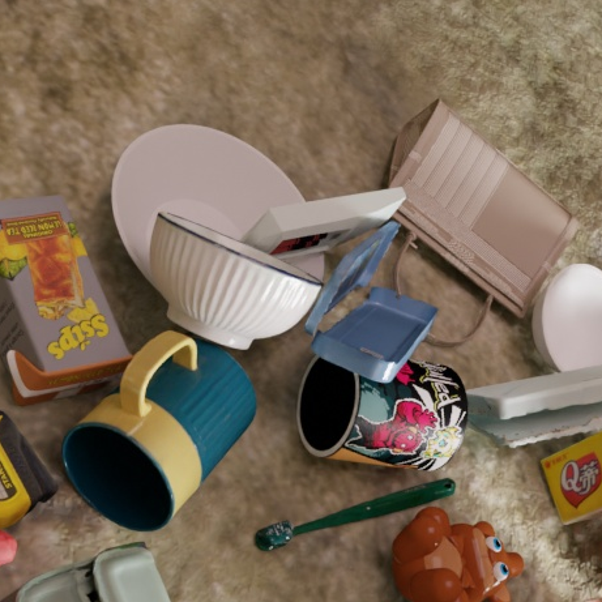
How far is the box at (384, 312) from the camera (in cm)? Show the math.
Edges: (398, 223), (313, 351)
Actual size: about 11.4 cm
Apparent size = sqrt((398 - 313)^2 + (351 - 223)^2) = 154 px
Focal length: about 1200 px
Distance = focal length * actual size / apparent size = 1200 * 11.4 / 154 = 88.8 cm
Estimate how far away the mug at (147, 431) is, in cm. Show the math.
Edges: (226, 350), (92, 508)
Actual size: about 13.1 cm
Apparent size = sqrt((226 - 92)^2 + (508 - 350)^2) = 207 px
Distance = focal length * actual size / apparent size = 1200 * 13.1 / 207 = 75.9 cm
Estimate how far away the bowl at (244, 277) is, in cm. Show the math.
Edges: (150, 237), (310, 309)
Actual size: about 11.6 cm
Apparent size = sqrt((310 - 150)^2 + (309 - 237)^2) = 175 px
Distance = focal length * actual size / apparent size = 1200 * 11.6 / 175 = 79.5 cm
